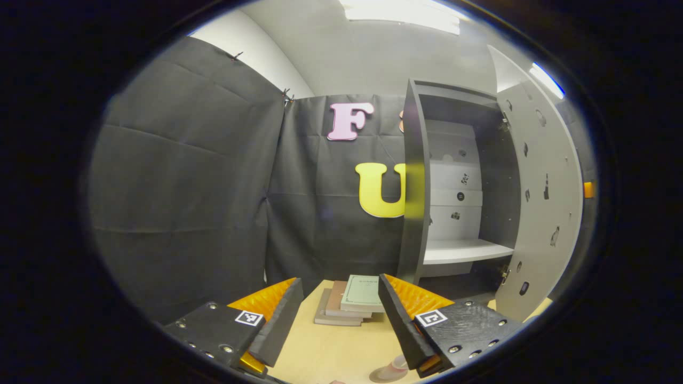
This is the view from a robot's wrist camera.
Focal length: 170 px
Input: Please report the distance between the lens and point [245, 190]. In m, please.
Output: 0.817 metres
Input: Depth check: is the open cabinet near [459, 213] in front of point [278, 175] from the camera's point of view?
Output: yes
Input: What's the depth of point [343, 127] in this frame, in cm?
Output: 101.2 centimetres
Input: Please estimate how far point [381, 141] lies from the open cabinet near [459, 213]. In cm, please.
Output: 63.8 centimetres
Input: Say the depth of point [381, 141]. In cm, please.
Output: 96.5 centimetres
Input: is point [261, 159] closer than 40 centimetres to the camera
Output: no
